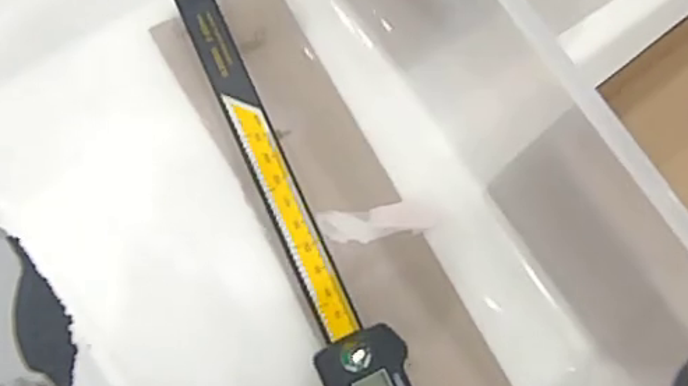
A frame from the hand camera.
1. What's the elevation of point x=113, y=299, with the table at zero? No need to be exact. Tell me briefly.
Its height is 0 cm.
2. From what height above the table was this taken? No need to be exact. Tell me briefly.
The camera is at 28 cm.
